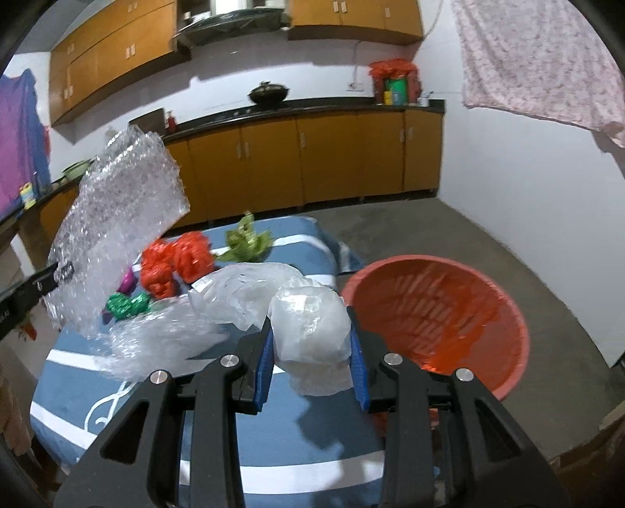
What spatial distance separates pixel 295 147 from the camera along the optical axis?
153.0 cm

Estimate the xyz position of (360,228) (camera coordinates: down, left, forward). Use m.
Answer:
(-0.173, -0.312, 1.547)

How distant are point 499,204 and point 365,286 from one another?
1.44m

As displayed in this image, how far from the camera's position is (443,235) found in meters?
1.39

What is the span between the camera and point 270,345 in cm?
9.2

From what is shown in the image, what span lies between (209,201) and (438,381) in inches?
71.44

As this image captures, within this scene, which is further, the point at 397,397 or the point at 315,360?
the point at 315,360

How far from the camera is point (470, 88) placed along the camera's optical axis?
3.449 feet

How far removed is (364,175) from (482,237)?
97.1cm

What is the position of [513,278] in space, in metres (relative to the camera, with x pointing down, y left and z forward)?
(0.129, -1.081, 0.957)

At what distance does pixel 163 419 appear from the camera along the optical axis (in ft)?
0.15

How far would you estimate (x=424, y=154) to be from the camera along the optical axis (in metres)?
1.65

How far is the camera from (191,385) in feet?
0.21

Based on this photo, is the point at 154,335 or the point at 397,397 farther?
the point at 154,335

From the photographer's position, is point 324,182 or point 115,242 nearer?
point 115,242

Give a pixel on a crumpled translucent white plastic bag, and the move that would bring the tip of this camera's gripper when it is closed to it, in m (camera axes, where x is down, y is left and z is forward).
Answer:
[313,328], offset (-0.007, 0.001, -0.036)

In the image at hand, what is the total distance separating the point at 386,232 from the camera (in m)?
1.47

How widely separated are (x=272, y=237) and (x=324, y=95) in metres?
1.91

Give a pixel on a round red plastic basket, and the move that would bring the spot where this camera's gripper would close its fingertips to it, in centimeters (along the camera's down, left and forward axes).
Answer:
[508, 313], offset (5.3, -29.7, 13.9)
